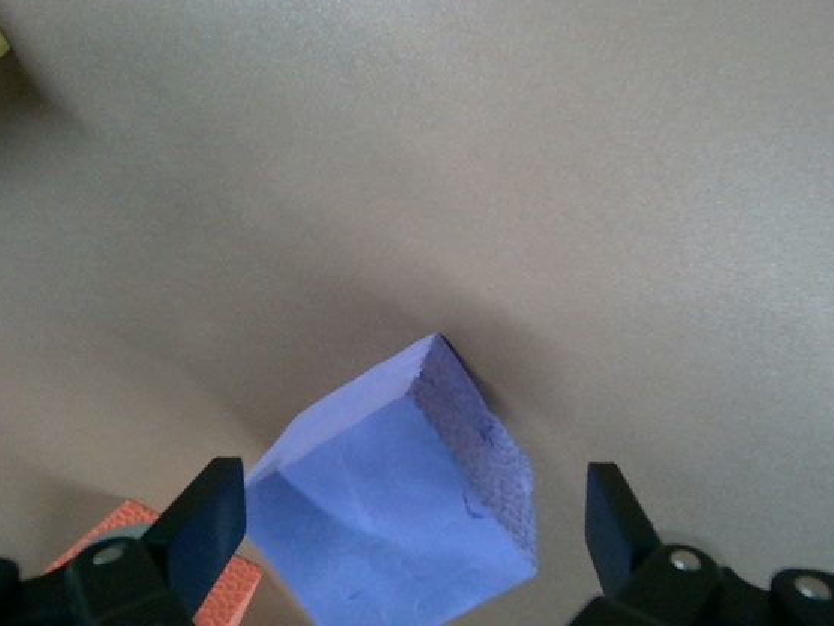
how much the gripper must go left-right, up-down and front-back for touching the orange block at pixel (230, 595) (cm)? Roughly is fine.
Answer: 7 cm left / 6 cm down / 4 cm forward
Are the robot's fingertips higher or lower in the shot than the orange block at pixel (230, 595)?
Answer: higher
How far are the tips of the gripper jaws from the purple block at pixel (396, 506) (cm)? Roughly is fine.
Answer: 2 cm
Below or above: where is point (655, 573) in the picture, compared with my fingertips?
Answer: below
